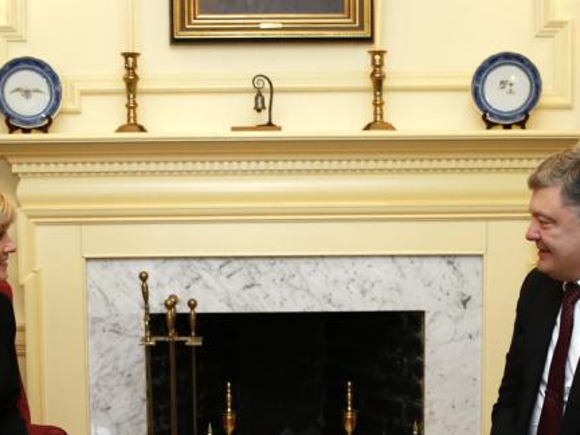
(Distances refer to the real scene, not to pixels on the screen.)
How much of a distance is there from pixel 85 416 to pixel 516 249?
152 centimetres

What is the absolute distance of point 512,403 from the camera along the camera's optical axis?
3.04 m

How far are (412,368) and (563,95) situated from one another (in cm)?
105

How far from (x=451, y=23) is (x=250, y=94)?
2.33ft

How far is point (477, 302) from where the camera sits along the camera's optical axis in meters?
4.20

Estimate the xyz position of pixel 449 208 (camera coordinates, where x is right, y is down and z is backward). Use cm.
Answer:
(52, -3, -416)

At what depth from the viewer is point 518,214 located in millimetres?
4169

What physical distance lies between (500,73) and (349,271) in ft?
2.68

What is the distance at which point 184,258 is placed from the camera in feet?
13.6

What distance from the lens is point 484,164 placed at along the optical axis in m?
4.14

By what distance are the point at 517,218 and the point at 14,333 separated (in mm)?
1792

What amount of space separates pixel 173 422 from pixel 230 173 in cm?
83

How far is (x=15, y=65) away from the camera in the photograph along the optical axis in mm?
4103

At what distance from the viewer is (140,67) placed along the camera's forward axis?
423cm

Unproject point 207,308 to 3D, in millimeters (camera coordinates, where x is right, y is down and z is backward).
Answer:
(-274, 301, -4187)

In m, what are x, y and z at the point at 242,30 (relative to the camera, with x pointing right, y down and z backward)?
(-0.16, -0.61, -4.22)

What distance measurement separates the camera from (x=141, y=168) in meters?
4.11

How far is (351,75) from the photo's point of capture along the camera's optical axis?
14.0 ft
